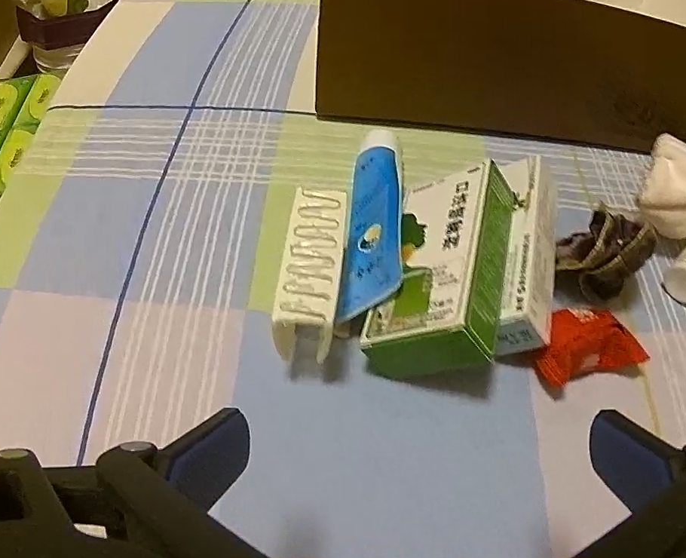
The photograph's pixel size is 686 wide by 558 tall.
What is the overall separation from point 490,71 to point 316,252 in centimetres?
19.1

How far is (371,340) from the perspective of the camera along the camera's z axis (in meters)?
0.256

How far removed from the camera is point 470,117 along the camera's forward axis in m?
0.389

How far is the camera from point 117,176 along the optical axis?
357 mm

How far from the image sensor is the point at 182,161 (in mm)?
367

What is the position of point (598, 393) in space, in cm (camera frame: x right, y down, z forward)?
(13.5, 6.2, 27.3)

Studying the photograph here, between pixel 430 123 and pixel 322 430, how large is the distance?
9.69 inches

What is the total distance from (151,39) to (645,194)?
0.425 m

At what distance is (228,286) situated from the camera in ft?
1.007

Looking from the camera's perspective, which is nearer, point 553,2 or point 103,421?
point 103,421

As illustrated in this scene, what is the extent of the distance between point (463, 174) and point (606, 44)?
0.496ft

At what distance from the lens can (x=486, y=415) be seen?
0.870ft

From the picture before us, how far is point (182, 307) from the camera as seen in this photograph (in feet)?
0.973

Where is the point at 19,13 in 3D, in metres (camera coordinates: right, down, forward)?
(-0.679, -0.529, 0.917)

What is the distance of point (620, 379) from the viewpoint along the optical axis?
0.912 ft

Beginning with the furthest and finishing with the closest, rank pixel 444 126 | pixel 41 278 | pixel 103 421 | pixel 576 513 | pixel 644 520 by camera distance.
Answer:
pixel 444 126
pixel 41 278
pixel 103 421
pixel 576 513
pixel 644 520

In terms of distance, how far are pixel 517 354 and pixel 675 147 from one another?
0.176m

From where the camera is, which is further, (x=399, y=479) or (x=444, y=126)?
(x=444, y=126)

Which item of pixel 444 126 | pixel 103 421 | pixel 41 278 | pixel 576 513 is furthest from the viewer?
pixel 444 126

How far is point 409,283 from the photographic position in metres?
0.263

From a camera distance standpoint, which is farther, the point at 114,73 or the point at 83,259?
the point at 114,73

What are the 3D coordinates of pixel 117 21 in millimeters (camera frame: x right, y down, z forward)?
(-228, -247, 478)

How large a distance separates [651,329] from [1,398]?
0.371m
